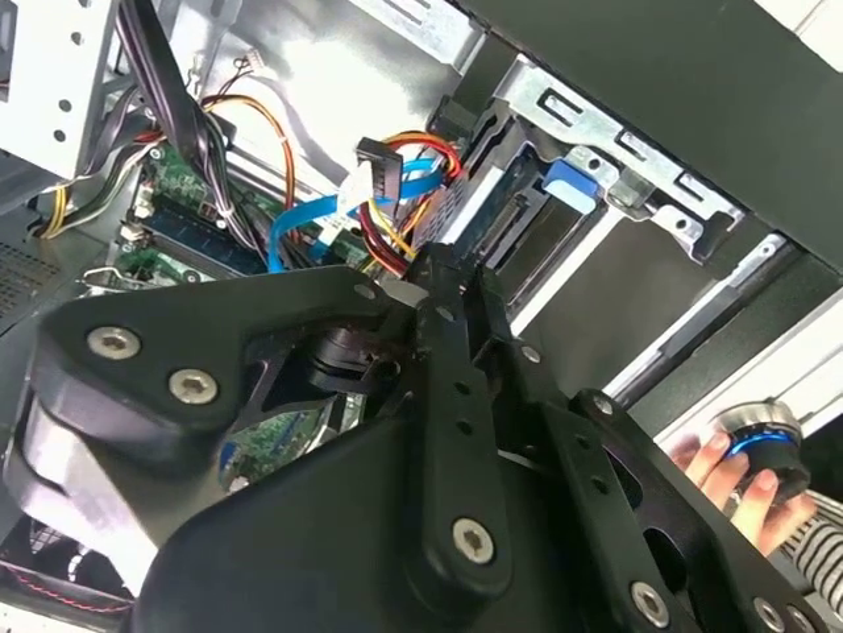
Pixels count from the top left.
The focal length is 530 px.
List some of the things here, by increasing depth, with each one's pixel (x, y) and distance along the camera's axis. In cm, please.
black power connector: [386, 164]; 16.8 cm
black cable bundle: [146, 46]; 17.0 cm
black cable bundle: [113, 123]; 22.6 cm

